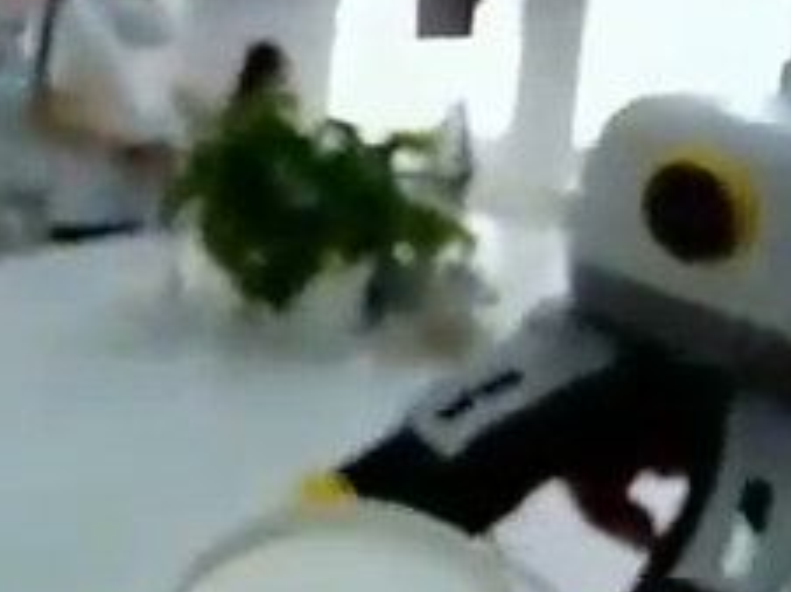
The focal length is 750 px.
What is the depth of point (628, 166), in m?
0.161
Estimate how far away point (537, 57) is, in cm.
522.9
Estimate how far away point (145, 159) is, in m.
1.591
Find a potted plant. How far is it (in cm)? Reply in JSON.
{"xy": [295, 208], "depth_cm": 81.5}
